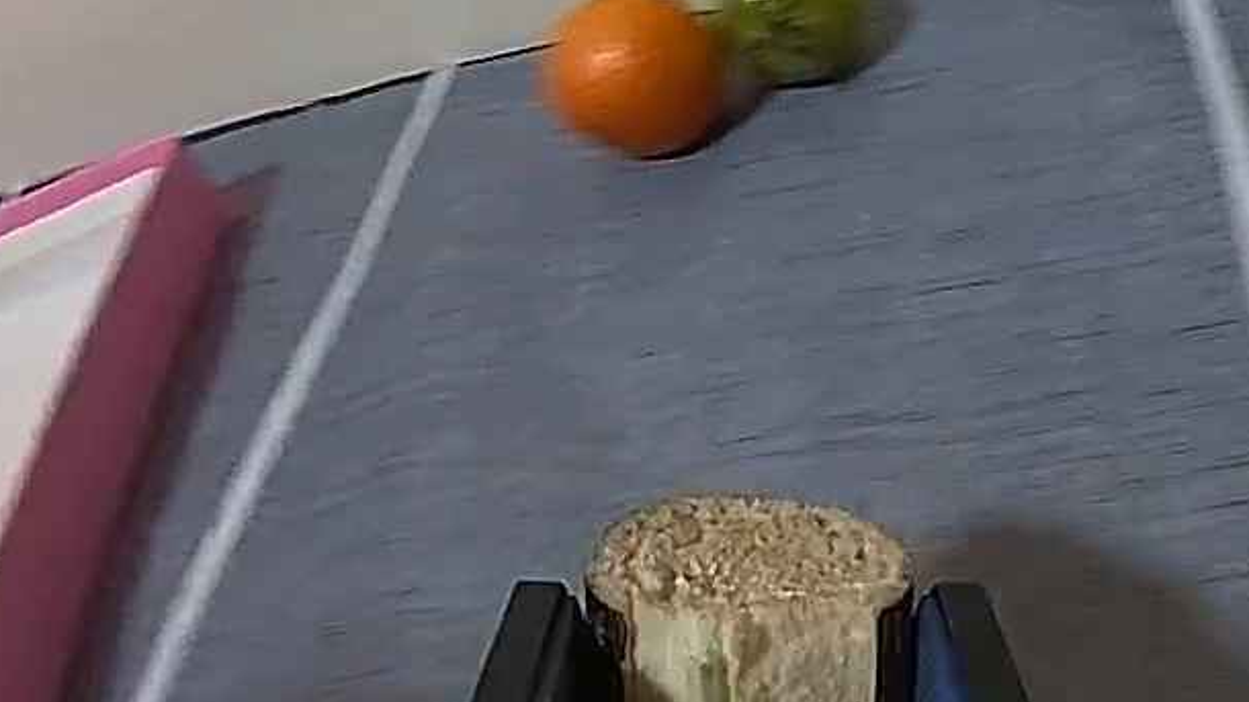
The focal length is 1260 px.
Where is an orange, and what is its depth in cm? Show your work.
Position in the image: (629, 58)
Edges: (553, 35), (719, 104)
Size in the image = √((719 − 553)² + (104 − 35)²) = 180 px
Actual size ≈ 3.9 cm
Distance from the camera = focal length × actual size / size in the image = 1260 × 3.9 / 180 = 27.3 cm
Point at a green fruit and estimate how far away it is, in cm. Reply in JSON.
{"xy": [789, 11], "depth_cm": 26.6}
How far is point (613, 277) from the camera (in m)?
0.242
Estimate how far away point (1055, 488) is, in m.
0.170
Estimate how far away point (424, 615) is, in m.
0.191
